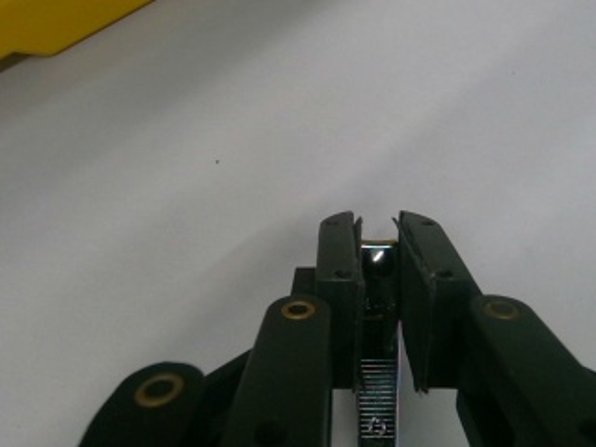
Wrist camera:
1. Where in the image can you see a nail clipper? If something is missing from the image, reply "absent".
(379, 392)
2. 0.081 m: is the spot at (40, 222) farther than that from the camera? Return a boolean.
True
